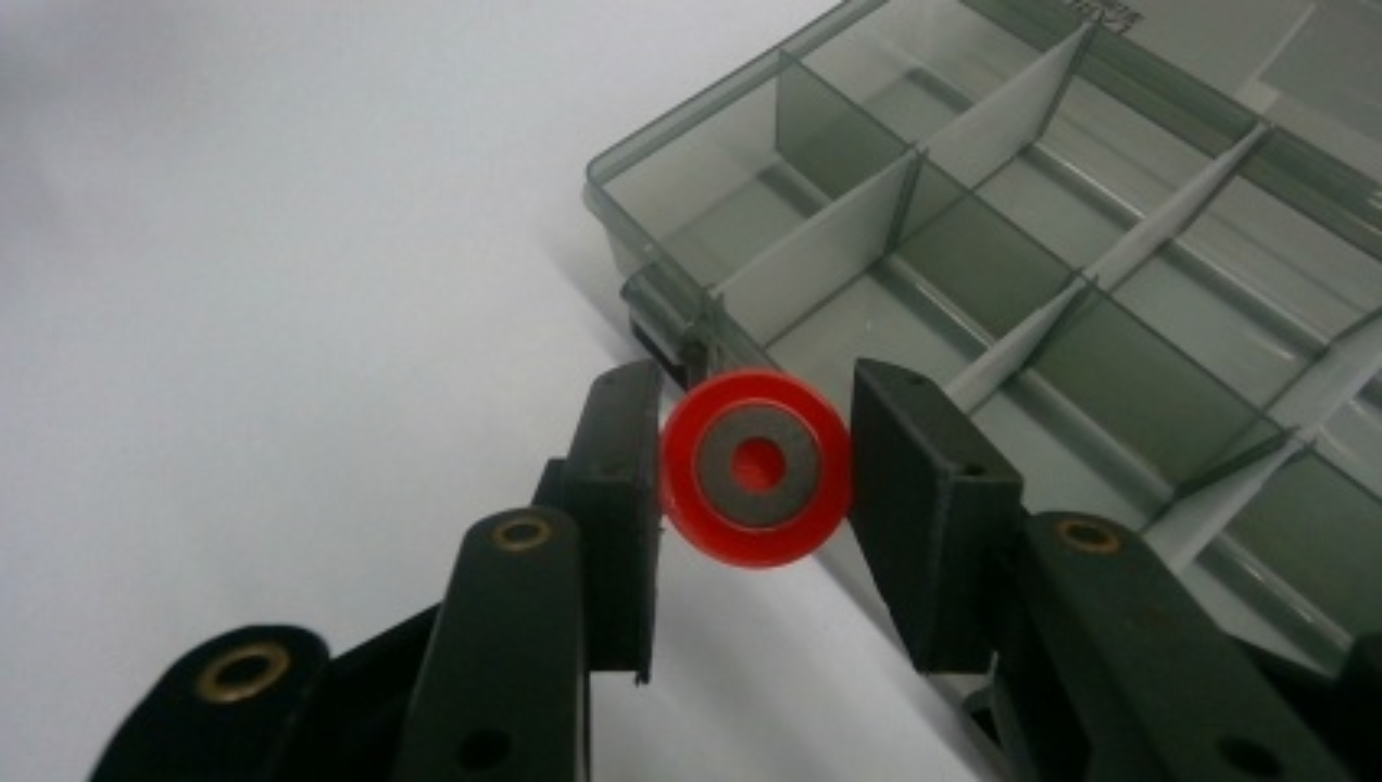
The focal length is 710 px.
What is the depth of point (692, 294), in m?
0.15
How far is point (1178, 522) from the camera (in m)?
0.14
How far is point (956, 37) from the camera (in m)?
0.23
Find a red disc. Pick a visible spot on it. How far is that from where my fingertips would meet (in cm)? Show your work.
Where the fingertips would meet: pixel (745, 431), depth ≈ 11.2 cm
Red disc: pixel (741, 545), depth ≈ 8.6 cm
Ahead = object depth - fingertip depth = 8.6 - 11.2 = -2.6 cm
Right of the fingertips ≈ -0.3 cm
Down from the fingertips ≈ 1.2 cm
Total distance = √(ahead² + right² + down²) = √((-2.6)² + (-0.3)² + 1.2²) = 2.9 cm
